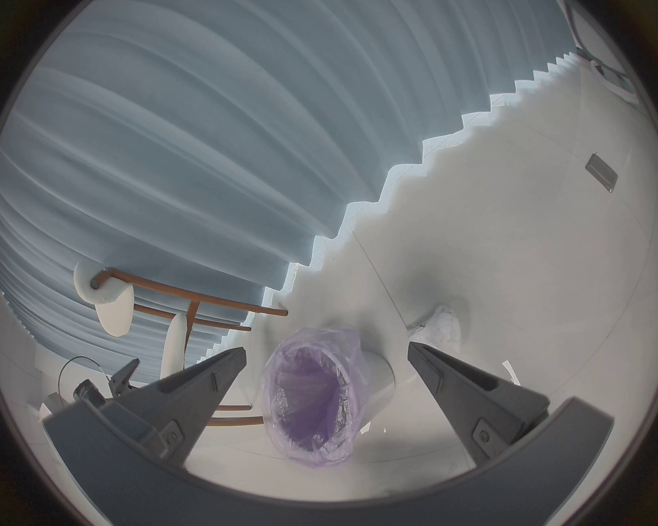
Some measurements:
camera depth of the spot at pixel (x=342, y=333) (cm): 31.6
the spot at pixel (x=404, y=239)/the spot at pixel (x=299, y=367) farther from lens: spot at pixel (x=404, y=239)
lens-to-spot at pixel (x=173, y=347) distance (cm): 36.3
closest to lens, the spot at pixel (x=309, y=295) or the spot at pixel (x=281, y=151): spot at pixel (x=281, y=151)
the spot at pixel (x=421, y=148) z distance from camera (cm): 51.1
